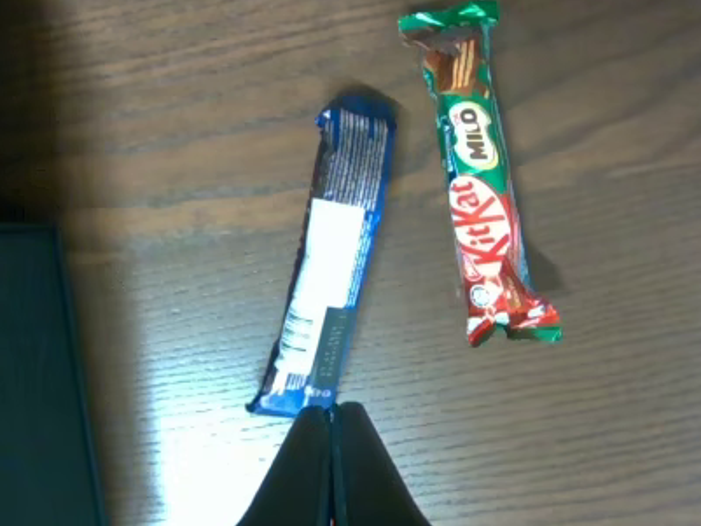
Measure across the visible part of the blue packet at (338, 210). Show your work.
Physical span ≈ 14.0 cm
Edges: (289, 415), (366, 96)
Span in pixels = √((366 − 289)² + (415 − 96)²) = 328 px
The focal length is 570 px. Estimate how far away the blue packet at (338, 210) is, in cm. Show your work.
Distance = focal length × physical span / span in pixels = 570 × 14.0 / 328 = 24.3 cm
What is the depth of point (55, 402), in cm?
25.0
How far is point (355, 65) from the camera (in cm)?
24.8
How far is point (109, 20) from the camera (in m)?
0.256
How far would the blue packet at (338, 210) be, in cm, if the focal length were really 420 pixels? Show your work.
Distance = focal length × physical span / span in pixels = 420 × 14.0 / 328 = 17.9 cm
